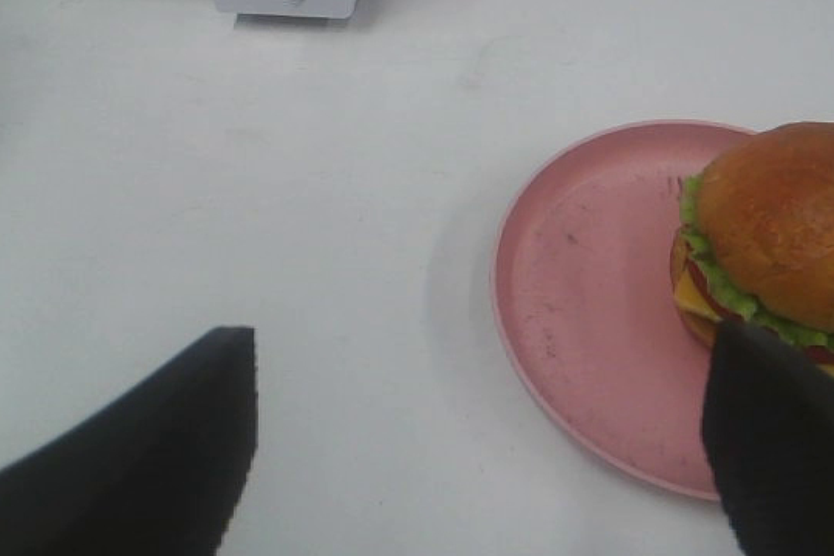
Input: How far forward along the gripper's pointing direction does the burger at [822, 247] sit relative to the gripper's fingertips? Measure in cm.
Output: roughly 16.3 centimetres
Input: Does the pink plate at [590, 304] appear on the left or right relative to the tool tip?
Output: right
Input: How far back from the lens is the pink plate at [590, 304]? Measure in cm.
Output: roughly 39.1 centimetres
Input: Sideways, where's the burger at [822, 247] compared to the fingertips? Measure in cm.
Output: right 13.3 centimetres
